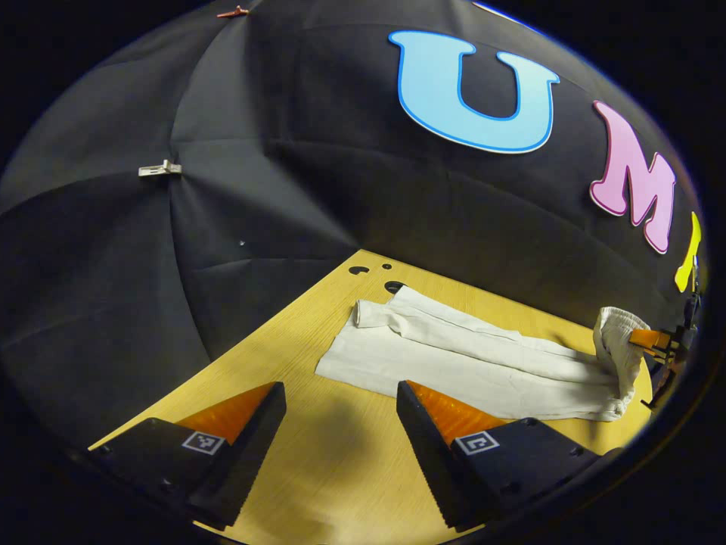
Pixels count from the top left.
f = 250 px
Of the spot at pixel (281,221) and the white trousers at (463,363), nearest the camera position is the white trousers at (463,363).
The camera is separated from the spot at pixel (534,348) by 13.4 inches.
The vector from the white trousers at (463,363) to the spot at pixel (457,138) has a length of 15.8 inches.
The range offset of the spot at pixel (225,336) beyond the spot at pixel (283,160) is 4.5 inches.
